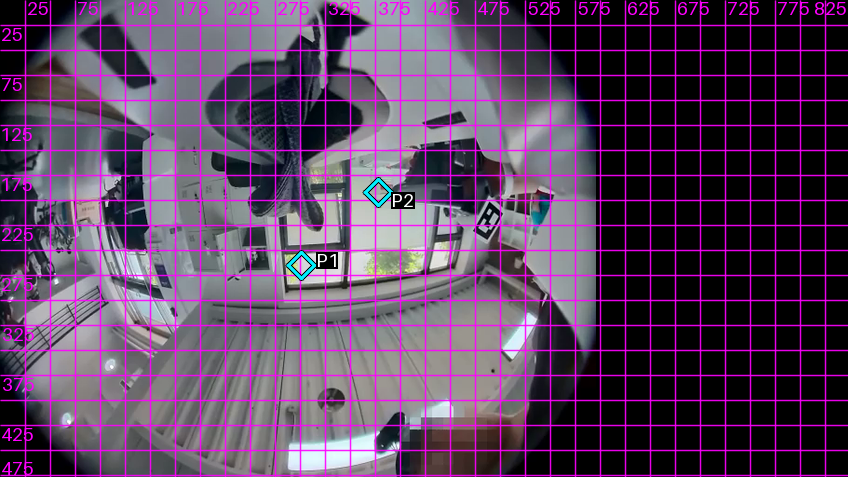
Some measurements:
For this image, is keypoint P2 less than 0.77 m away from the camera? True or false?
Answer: False
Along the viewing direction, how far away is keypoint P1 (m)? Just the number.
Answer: 2.2
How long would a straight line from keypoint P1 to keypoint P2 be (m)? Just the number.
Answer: 1.5
